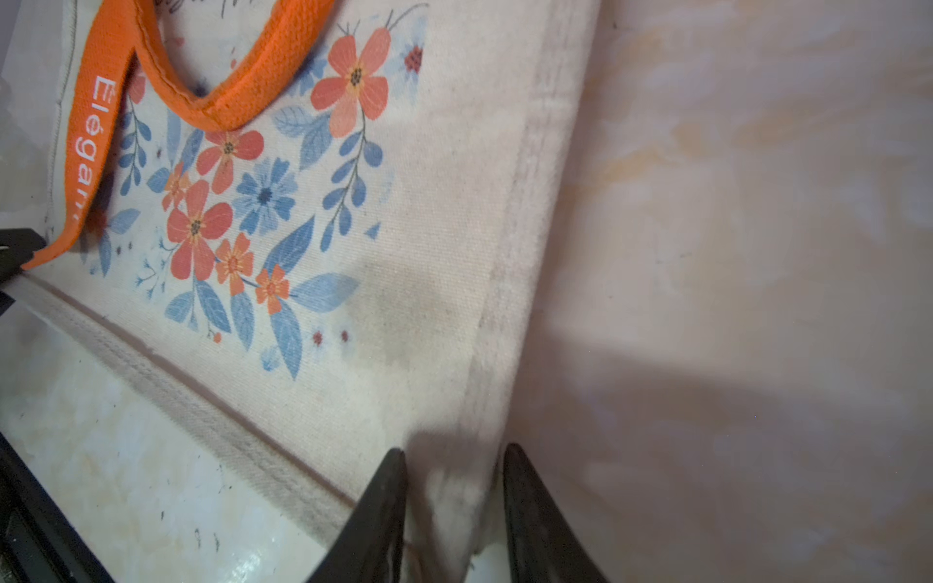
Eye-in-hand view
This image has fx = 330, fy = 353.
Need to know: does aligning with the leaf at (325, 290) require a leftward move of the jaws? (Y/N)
Y
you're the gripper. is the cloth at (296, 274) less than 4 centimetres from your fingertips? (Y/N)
N
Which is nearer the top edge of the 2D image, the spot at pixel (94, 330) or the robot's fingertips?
the spot at pixel (94, 330)
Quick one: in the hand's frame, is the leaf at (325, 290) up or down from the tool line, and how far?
up by 3.1 centimetres
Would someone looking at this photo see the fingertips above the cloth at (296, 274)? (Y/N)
N
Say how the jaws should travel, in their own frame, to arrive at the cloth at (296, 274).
left by 6.4 centimetres, then up by 3.2 centimetres, then forward by 5.3 centimetres
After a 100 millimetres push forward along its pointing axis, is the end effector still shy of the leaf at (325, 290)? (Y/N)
N
